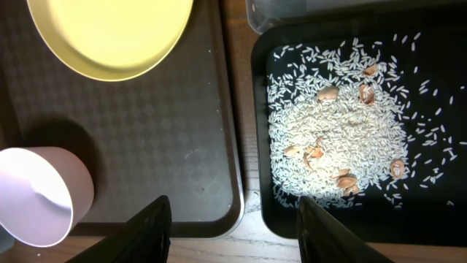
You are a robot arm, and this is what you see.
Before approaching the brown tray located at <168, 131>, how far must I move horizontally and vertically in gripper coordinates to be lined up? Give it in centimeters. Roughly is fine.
The gripper should go 7 cm to the left and 4 cm down.
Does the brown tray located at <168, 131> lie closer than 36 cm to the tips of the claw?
yes
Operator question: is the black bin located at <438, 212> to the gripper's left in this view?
no
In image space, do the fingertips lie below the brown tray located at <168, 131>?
Yes.
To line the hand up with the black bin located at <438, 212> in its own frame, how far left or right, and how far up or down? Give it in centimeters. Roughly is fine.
To center the black bin located at <438, 212> on the tool axis, the gripper moves 20 cm to the right and 9 cm down.
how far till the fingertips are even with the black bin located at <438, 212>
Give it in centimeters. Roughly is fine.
Estimated 10 cm.
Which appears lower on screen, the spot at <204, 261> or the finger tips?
The spot at <204, 261> is lower in the picture.
